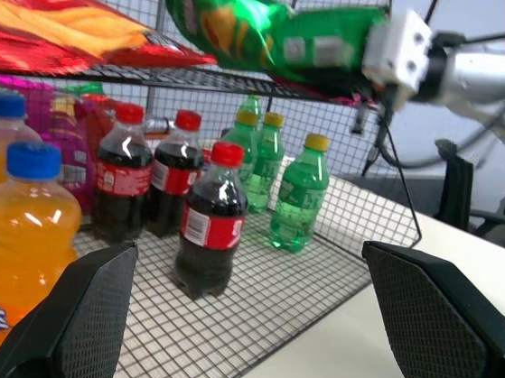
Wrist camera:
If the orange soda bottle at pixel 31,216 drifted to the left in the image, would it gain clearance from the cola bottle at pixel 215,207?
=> Yes.
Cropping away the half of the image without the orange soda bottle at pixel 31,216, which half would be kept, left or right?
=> Left.
